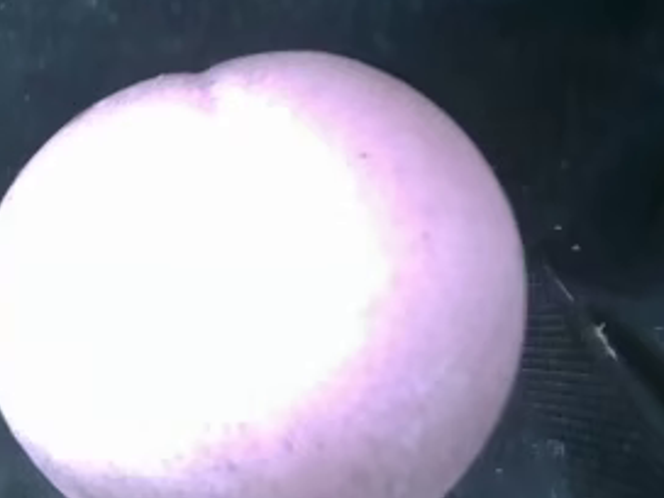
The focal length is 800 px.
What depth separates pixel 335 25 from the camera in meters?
0.109

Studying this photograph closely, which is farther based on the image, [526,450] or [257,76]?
[526,450]

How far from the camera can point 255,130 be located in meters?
0.084

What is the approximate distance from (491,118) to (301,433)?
59 millimetres

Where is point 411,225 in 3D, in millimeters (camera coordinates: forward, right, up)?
(83, 7, 2)

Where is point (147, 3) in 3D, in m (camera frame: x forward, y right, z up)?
(0.104, -0.024, 0.032)

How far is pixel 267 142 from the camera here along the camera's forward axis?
83 mm

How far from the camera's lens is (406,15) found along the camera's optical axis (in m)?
0.110

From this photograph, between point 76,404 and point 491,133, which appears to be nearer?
point 76,404

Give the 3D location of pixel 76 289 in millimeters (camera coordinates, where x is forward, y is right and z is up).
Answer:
(82, -27, -4)

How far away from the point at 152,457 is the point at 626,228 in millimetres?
84

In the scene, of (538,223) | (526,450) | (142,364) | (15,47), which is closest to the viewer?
(142,364)

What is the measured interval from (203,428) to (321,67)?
0.138 ft

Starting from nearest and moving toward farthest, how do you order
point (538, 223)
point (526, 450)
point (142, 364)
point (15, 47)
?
point (142, 364) → point (15, 47) → point (538, 223) → point (526, 450)

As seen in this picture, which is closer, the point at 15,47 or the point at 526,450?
the point at 15,47

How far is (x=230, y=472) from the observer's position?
0.081m

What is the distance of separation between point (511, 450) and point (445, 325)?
0.081 m

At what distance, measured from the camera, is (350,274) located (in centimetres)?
8.1

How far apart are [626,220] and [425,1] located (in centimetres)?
4.8

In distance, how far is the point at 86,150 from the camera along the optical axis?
8.4 centimetres

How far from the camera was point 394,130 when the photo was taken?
3.48 inches

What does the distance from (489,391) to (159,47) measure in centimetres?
6.1

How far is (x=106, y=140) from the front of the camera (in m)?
0.083
